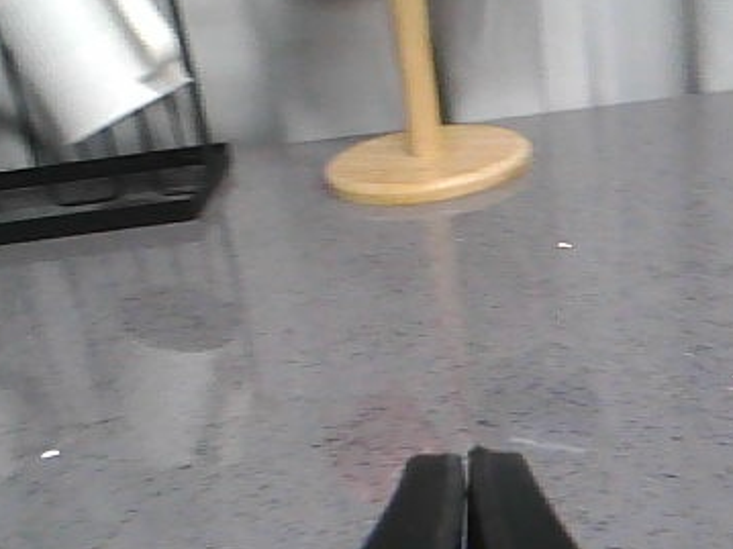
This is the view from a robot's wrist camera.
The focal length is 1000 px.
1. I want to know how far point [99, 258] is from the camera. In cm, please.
59.2 cm
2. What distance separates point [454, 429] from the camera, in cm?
36.3 cm
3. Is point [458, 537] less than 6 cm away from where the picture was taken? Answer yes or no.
no
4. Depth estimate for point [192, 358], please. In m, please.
0.455 m
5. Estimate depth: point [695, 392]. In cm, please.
35.9 cm
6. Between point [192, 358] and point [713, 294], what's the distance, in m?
0.232 m
